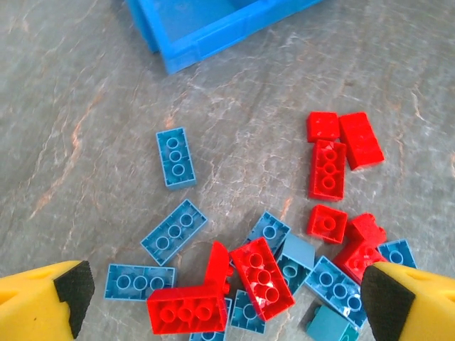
Q: Sweeping across the image from its left edge, which of the teal-blue lego at pixel (329, 326) or the blue brick at pixel (173, 234) would the gripper draw level with first?
(a) the teal-blue lego (b) the blue brick
A: (b) the blue brick
Q: Suppose the teal-blue lego at pixel (329, 326) is rotated so it points at the blue brick at pixel (173, 234). Does it then point left or right in the camera's view?
(a) right (b) left
A: (b) left
